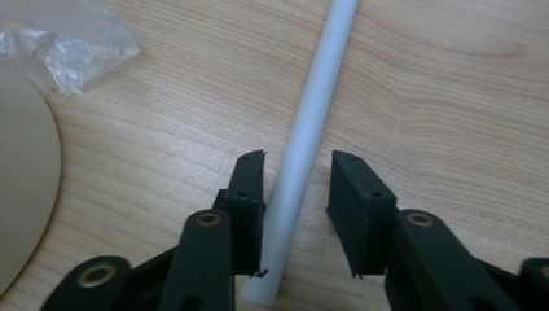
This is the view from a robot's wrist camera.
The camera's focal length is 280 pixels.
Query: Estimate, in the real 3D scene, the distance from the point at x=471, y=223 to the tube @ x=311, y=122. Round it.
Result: 0.07 meters
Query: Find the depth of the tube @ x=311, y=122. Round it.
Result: 0.11 meters
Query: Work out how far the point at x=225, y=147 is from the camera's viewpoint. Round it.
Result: 0.12 meters
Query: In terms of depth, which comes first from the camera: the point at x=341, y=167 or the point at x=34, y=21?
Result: the point at x=341, y=167
